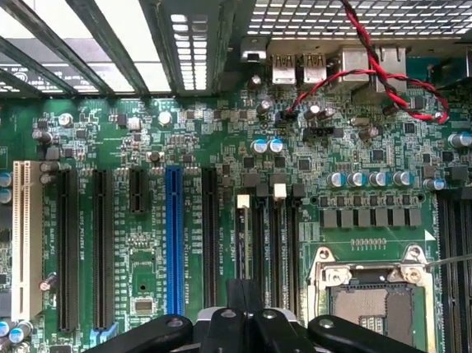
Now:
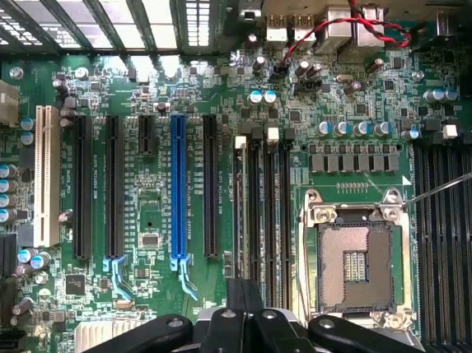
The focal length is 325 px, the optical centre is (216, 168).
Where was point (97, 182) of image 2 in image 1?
[84, 241]
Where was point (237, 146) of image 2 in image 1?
[239, 205]
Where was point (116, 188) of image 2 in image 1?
[105, 249]
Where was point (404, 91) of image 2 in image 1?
[426, 135]
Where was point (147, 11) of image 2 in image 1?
[135, 62]
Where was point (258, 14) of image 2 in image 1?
[263, 56]
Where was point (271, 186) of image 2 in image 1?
[277, 245]
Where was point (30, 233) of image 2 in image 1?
[9, 302]
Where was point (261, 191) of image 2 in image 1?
[266, 249]
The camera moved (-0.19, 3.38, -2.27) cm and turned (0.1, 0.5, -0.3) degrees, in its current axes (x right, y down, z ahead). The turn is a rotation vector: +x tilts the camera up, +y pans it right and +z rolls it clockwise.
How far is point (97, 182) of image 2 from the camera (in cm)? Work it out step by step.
Same point in image 1: (84, 241)
Lens distortion: small
Corrected for the turn = (84, 241) rotated by (-0.1, -0.5, 0.3) degrees = (80, 241)
Parallax in y = 241 − 182 = 59 px
Pixels from centre = 241 − 168 = 73 px
Depth = (focal length × move down − pixels from centre × move ahead) ÷ parallax = (325 × 3.38 − 73 × (-2.27)) ÷ 59 = (1098.5 − (-165.71)) ÷ 59 = 1264.21 ÷ 59 = 21.4 cm
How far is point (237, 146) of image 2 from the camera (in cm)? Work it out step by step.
Same point in image 1: (239, 205)
Lens distortion: small
Corrected for the turn = (239, 205) rotated by (-0.1, -0.5, 0.3) degrees = (236, 206)
Parallax in y = 206 − 146 = 60 px
Pixels from centre = 206 − 168 = 38 px
Depth = (focal length × move down − pixels from centre × move ahead) ÷ parallax = (325 × 3.38 − 38 × (-2.27)) ÷ 60 = (1098.5 − (-86.26)) ÷ 60 = 1184.76 ÷ 60 = 19.7 cm
